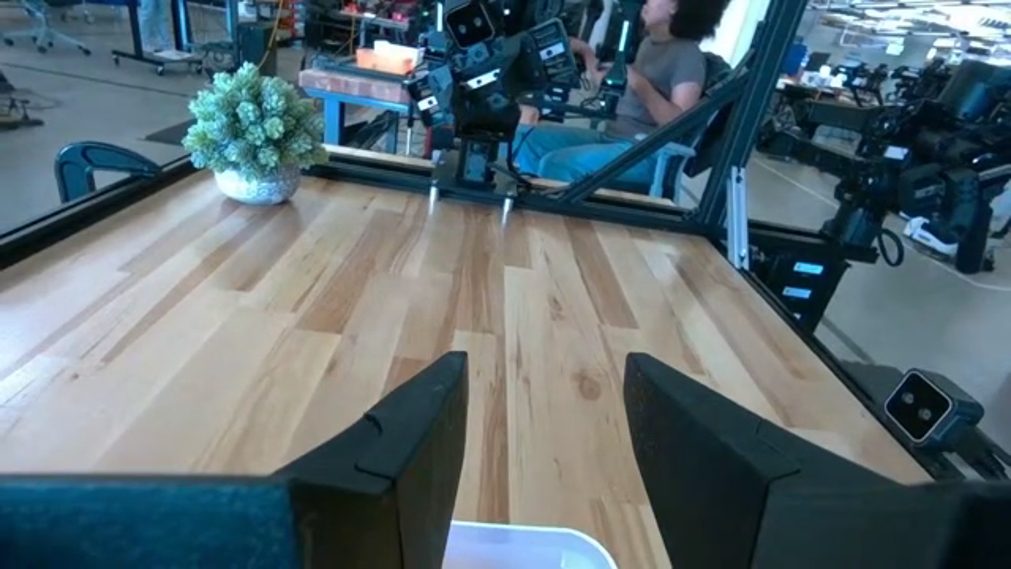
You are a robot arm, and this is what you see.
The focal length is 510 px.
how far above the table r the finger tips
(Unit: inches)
7.0 in.
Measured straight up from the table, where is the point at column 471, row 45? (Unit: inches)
8.5 in.
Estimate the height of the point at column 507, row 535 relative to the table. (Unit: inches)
2.6 in.
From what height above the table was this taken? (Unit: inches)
9.6 in.
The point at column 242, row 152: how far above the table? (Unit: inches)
3.0 in.
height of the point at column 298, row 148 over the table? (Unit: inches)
3.2 in.
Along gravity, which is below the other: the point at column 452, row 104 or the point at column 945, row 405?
The point at column 945, row 405.
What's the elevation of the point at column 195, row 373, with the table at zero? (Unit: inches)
0.0 in.
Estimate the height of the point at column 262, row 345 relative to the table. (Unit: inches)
0.0 in.
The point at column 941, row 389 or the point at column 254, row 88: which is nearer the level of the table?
The point at column 941, row 389.
